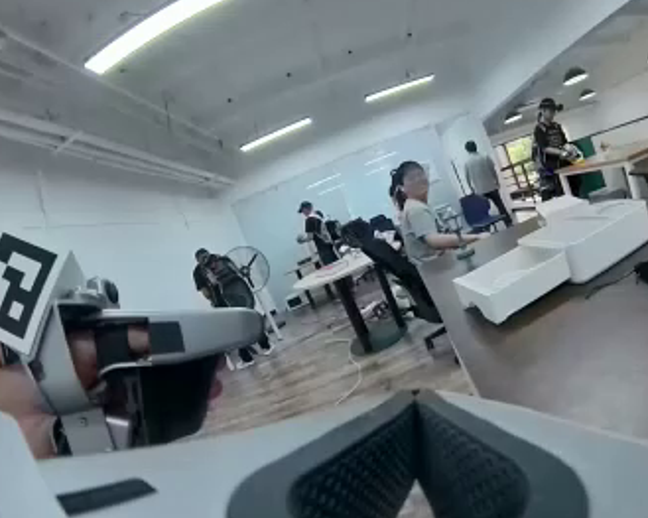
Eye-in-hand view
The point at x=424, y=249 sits 6 feet from the camera.
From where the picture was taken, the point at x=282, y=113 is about 18 feet away.
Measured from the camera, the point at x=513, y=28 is 10 feet away.
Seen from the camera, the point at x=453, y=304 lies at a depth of 2 feet.
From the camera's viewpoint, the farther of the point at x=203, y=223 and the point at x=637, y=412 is the point at x=203, y=223.
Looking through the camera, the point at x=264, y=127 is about 18 feet away.
